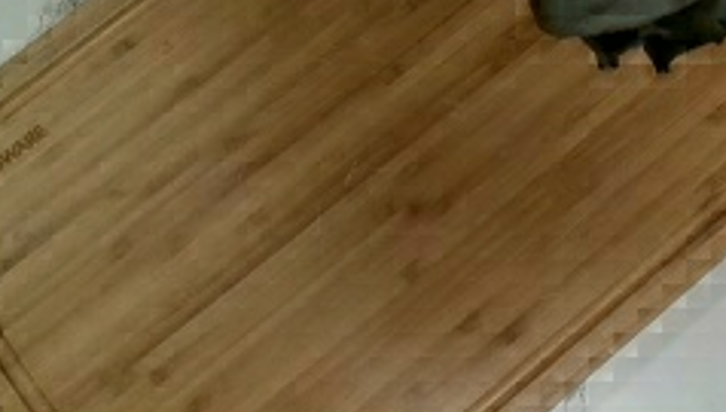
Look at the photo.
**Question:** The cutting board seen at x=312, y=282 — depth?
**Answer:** 0.435 m

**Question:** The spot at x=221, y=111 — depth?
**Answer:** 0.460 m

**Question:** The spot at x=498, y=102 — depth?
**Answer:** 0.442 m

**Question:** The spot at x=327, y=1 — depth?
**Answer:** 0.465 m

